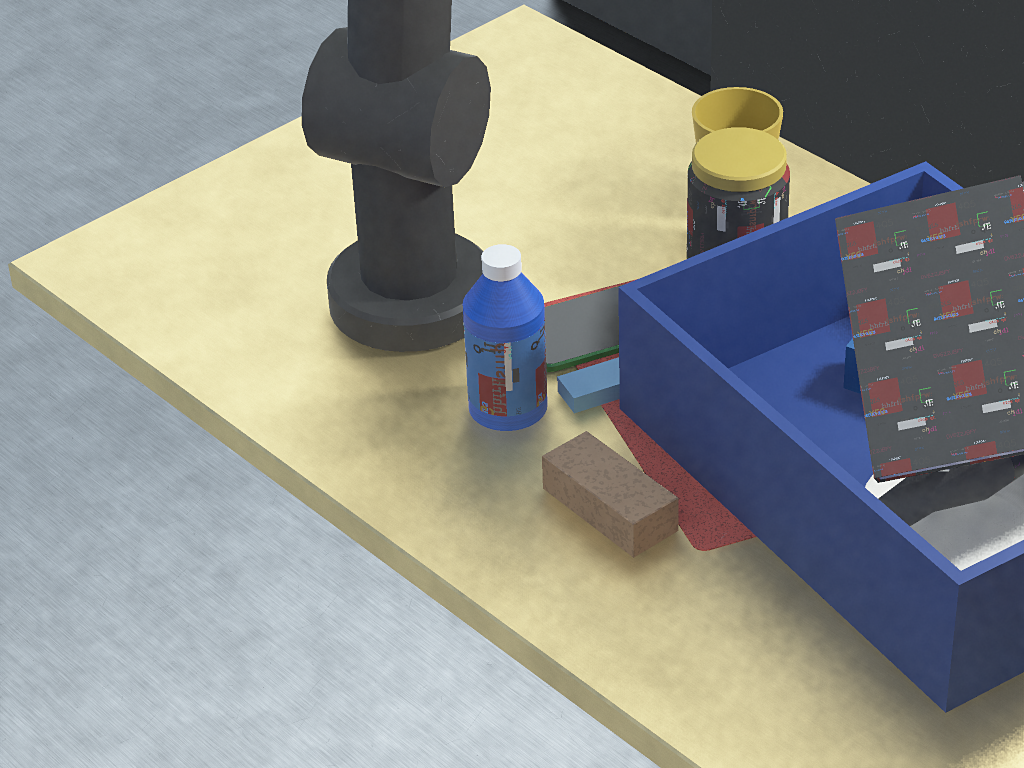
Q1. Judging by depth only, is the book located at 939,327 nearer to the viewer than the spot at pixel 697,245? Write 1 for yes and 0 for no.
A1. 1

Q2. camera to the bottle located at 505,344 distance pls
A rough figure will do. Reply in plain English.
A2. Maybe 1.9 m.

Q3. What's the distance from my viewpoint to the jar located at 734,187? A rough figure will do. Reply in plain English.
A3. 2.1 m.

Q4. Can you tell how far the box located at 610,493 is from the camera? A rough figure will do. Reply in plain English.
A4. It's about 1.9 m away.

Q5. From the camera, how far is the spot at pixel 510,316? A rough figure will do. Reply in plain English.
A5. Around 1.9 m.

